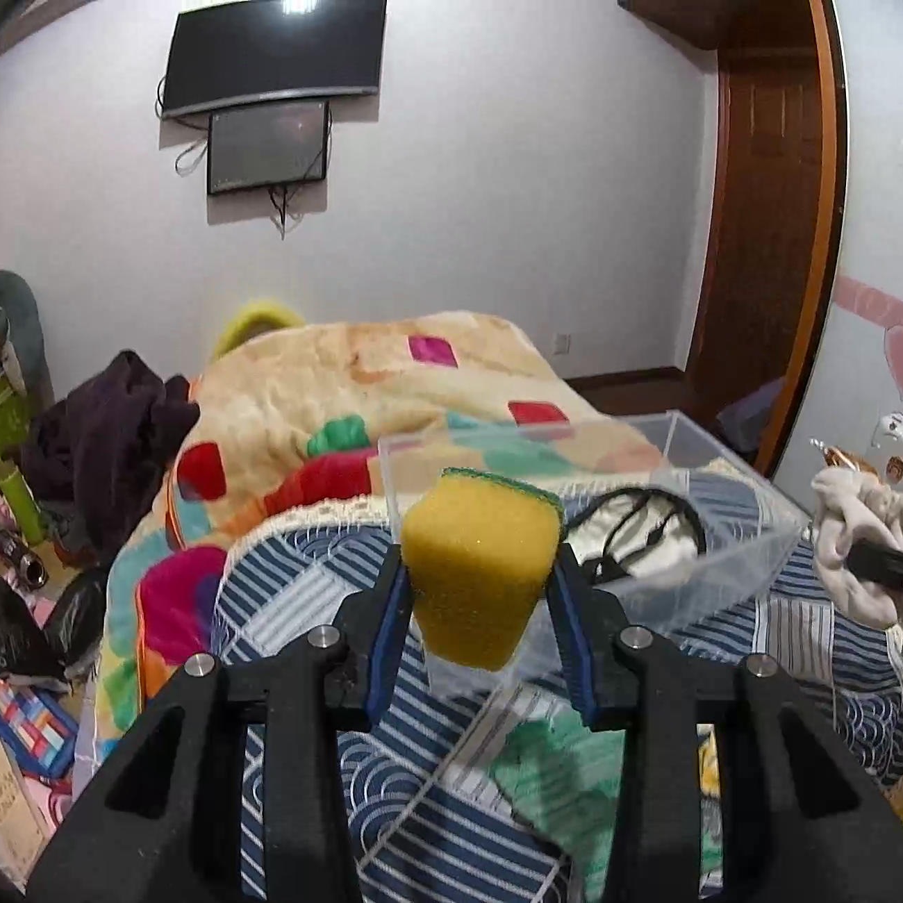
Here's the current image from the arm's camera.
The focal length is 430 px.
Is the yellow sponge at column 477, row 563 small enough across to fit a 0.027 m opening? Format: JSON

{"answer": false}

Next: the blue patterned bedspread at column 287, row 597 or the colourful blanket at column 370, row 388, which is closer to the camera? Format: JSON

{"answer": "blue patterned bedspread"}

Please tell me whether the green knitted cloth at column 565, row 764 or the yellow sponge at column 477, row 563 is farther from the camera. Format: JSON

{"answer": "green knitted cloth"}

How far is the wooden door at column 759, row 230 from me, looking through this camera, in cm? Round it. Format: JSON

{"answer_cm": 154}

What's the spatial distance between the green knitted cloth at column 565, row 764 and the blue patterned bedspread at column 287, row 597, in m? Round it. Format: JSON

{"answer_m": 0.19}

